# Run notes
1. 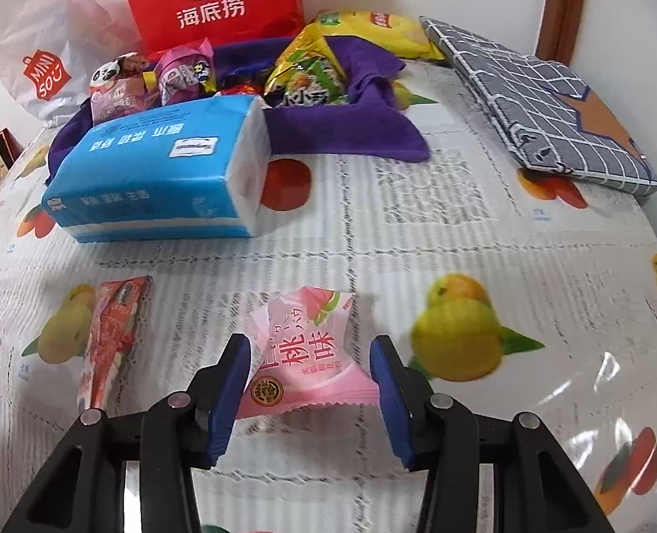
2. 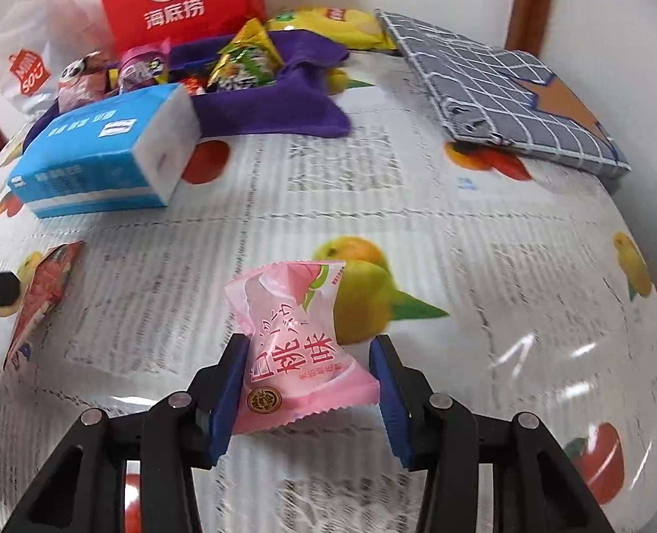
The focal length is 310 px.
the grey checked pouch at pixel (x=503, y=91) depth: 26 centimeters.
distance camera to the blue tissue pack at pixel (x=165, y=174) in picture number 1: 14 centimeters.
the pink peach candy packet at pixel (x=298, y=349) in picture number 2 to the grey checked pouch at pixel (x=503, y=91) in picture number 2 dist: 35 centimeters.
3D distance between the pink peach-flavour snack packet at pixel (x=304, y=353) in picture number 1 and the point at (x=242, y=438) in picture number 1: 6 centimeters.
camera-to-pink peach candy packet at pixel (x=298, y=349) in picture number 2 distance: 10 centimeters.
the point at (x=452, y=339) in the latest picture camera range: 14 centimeters.
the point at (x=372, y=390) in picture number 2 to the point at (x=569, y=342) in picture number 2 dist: 13 centimeters.
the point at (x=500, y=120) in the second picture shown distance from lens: 21 centimeters.
